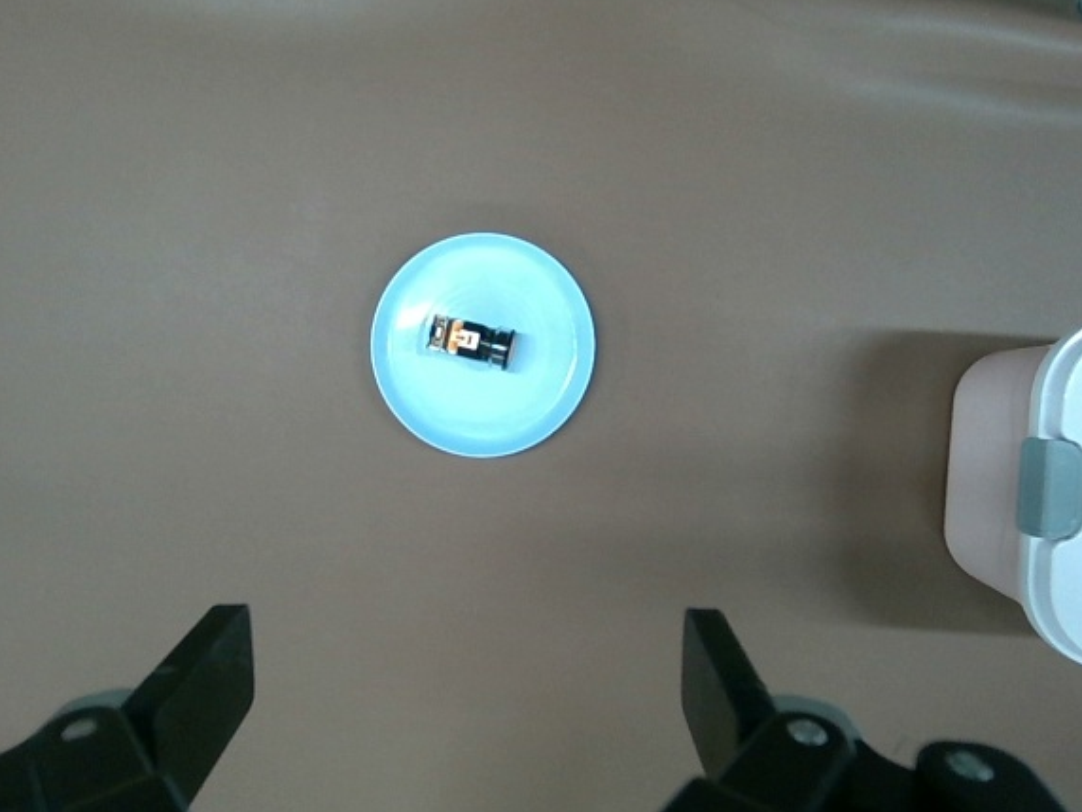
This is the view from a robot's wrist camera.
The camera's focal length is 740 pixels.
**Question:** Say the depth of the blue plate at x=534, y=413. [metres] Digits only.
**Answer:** 0.622

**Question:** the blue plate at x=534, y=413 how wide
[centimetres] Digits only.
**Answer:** 18.9

